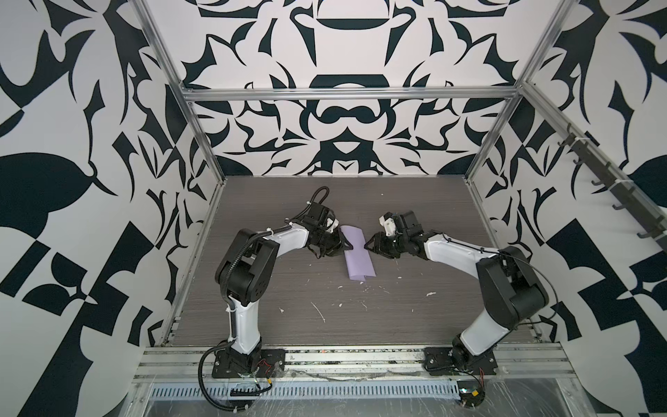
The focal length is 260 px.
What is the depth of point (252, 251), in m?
0.572
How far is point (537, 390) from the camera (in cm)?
71.6
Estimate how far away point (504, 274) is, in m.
0.531
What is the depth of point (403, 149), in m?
1.186
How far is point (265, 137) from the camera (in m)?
1.134
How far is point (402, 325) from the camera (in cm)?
82.6
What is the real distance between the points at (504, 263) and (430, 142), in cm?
74.1
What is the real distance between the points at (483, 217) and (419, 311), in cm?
56.2
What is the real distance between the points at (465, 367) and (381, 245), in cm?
37.6
